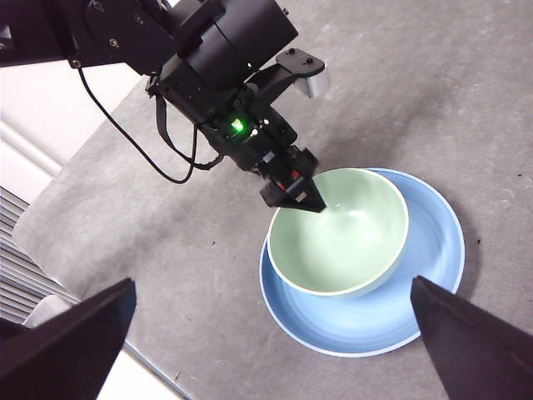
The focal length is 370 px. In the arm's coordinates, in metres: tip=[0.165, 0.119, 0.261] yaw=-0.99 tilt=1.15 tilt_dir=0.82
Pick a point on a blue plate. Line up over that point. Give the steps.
Blue plate: at (433, 251)
Going straight down, the gripper lands: below the picture
Error right in the picture ≈ 0.049 m
Error up in the picture ≈ 0.138 m
Picture right, in the arm's axes = (cos(yaw), sin(yaw)) = (cos(-0.99), sin(-0.99)) = (0.549, -0.836)
Picture up, in the arm's axes = (-sin(yaw), cos(yaw)) = (0.836, 0.549)
Move = error right × picture right + error up × picture up = 0.049 × (0.549, -0.836) + 0.138 × (0.836, 0.549) = (0.142, 0.035) m
Goal = tip + move = (0.165, 0.119) + (0.142, 0.035) = (0.307, 0.154) m
Length of the move = √(0.142² + 0.035²) = 0.146 m
Already lined up (within 0.02 m)? 0.146 ≥ 0.02, so no
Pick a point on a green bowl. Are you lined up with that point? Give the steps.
Green bowl: at (341, 234)
Going straight down, the gripper lands: below the picture
Error right in the picture ≈ -0.033 m
Error up in the picture ≈ 0.176 m
Picture right, in the arm's axes = (cos(yaw), sin(yaw)) = (cos(-0.99), sin(-0.99)) = (0.549, -0.836)
Picture up, in the arm's axes = (-sin(yaw), cos(yaw)) = (0.836, 0.549)
Move = error right × picture right + error up × picture up = -0.033 × (0.549, -0.836) + 0.176 × (0.836, 0.549) = (0.129, 0.124) m
Goal = tip + move = (0.165, 0.119) + (0.129, 0.124) = (0.294, 0.243) m
Length of the move = √(0.129² + 0.124²) = 0.179 m
Lined up (within 0.02 m)? 0.179 ≥ 0.02, so no
